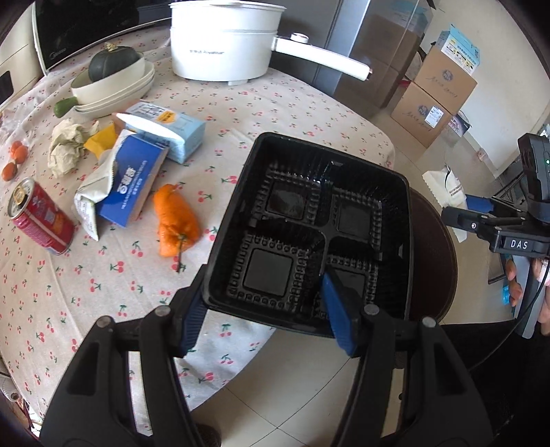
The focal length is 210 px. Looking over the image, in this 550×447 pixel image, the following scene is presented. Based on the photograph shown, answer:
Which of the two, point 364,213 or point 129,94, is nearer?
point 364,213

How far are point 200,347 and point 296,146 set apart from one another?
17.1 centimetres

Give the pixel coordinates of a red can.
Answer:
[41, 217]

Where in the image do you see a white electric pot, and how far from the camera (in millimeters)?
[223,41], 264 millimeters

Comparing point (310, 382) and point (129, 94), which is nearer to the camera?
point (129, 94)

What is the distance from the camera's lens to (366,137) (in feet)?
1.081

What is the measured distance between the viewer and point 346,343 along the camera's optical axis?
6.8 centimetres

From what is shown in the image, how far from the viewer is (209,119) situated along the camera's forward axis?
0.283 m

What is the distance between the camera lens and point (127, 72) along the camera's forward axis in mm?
226

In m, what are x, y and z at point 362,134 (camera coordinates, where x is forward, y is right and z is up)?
(0.332, 0.174, 0.147)

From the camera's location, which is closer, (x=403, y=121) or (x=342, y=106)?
(x=342, y=106)

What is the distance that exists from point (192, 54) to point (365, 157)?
0.349m

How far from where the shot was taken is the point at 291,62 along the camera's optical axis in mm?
503

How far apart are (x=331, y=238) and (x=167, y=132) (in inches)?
7.70

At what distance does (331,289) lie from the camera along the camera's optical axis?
9.5 cm

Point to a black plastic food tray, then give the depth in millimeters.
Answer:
(309, 227), 121 millimeters

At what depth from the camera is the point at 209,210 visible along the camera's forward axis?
0.205 metres

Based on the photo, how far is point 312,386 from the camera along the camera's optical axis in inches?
14.96

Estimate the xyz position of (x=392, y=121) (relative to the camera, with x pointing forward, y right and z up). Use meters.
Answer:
(1.033, 0.773, 0.577)

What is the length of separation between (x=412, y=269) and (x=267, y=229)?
95 mm

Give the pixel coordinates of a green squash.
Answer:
(109, 61)

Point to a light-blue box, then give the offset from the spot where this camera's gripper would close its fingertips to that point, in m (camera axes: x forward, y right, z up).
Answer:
[175,129], offset (0.074, -0.099, 0.131)

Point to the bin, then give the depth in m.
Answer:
(437, 248), 0.318 m
